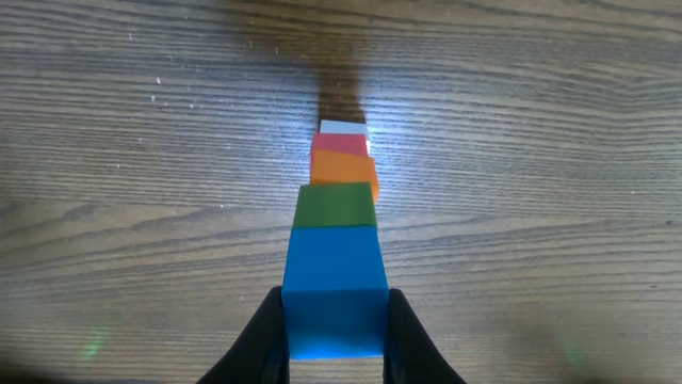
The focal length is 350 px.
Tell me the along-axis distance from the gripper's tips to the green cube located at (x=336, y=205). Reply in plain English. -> For the fingertips to be even with the green cube located at (x=336, y=205), the arm must advance 2.3 centimeters.
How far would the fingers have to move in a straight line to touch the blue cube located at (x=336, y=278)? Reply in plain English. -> The straight-line distance between the gripper tips and the blue cube located at (x=336, y=278) is 1.8 centimeters.
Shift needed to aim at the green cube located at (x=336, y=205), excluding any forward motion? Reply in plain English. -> Aiming the tool tip at the green cube located at (x=336, y=205) without moving forward requires 0.2 centimeters to the left and 1.9 centimeters up.
